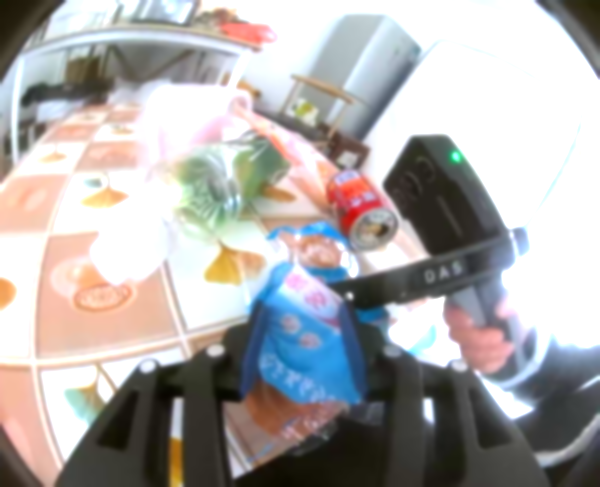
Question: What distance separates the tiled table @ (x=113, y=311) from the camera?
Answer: 3.7 in

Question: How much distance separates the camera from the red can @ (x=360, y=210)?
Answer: 8.7 in

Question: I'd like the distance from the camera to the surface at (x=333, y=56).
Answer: 57.9 in

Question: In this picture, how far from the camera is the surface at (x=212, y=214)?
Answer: 4.9 in

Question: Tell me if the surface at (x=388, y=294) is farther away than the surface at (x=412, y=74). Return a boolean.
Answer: False

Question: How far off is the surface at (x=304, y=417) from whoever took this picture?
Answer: 4.1 in

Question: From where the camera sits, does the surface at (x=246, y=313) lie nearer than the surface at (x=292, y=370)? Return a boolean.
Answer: False

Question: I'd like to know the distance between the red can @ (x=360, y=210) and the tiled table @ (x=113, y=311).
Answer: 8.6 in

